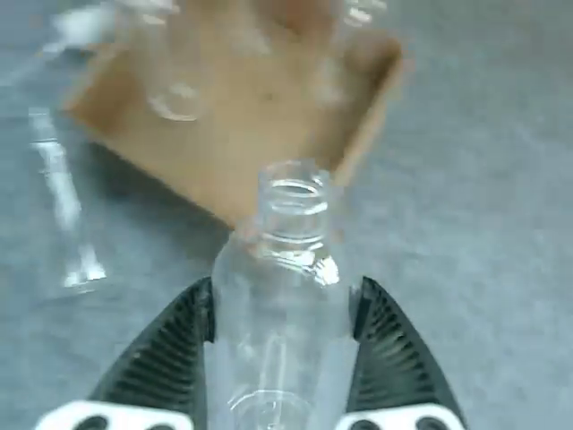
<question>From the camera's point of view, which is nearer: the spot at 154,233 or the spot at 449,108?</question>
<answer>The spot at 154,233</answer>
<question>quick q: the spot at 111,105 under 0.48 m from the cam? Write 1 for yes and 0 for no.</question>
<answer>1</answer>
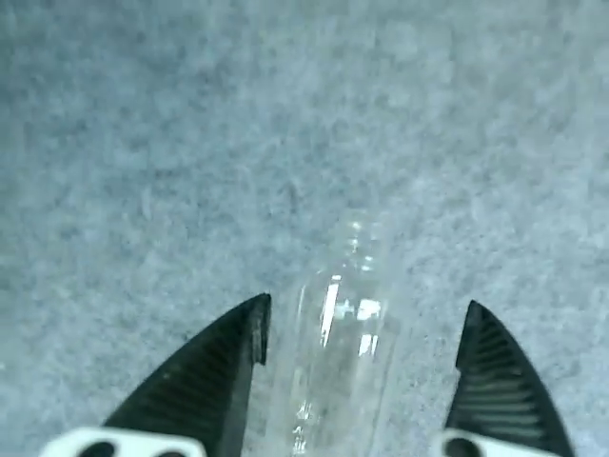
<question>From the camera's point of view, which is nearer: the spot at 473,372 or the spot at 417,169?</question>
<answer>The spot at 473,372</answer>
<question>quick q: the spot at 563,218 under 0.083 m from the cam? Write 1 for yes and 0 for no.</question>
<answer>0</answer>
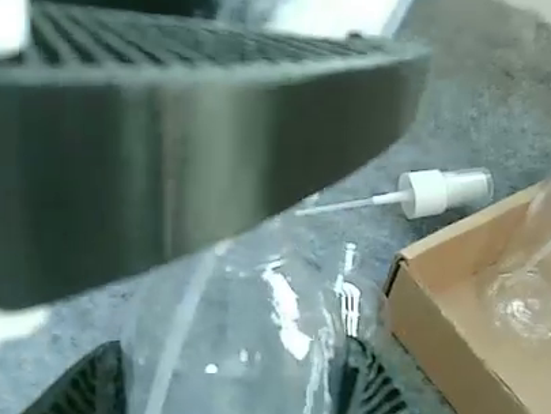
<question>From the camera's point of view, which is nearer: the spot at 426,202 or the spot at 365,411?</question>
<answer>The spot at 365,411</answer>
<question>quick q: the spot at 353,293 under 0.4 m from the cam? Write 1 for yes and 0 for no.</question>
<answer>1</answer>
